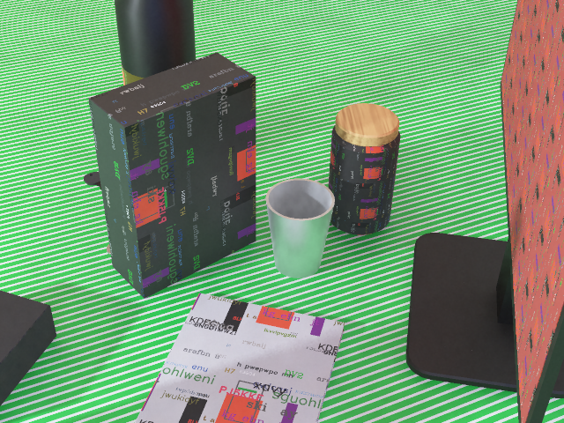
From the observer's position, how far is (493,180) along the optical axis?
1077 mm

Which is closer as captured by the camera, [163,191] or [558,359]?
[558,359]

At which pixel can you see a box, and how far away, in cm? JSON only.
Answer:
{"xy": [177, 169], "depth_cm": 83.0}

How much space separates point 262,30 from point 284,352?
0.728 metres

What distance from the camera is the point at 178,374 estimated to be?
80.0cm

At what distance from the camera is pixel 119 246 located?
89.0 cm

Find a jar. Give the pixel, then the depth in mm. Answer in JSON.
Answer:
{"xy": [363, 167], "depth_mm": 917}

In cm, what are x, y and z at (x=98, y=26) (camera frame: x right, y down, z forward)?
(-30.8, -31.0, 139.9)

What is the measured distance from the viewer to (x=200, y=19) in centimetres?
142.8

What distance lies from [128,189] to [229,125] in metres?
0.122

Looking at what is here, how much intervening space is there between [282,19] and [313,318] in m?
0.722

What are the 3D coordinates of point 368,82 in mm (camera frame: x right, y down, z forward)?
(132, -197, 1270)

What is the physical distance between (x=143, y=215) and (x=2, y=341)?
0.178 m

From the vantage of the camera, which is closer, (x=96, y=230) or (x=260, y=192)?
(x=96, y=230)

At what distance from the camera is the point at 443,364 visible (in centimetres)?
81.7

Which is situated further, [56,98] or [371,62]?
[371,62]

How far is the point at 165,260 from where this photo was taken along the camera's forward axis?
34.83 inches

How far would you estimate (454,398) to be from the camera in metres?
0.797

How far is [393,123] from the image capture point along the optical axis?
916 mm
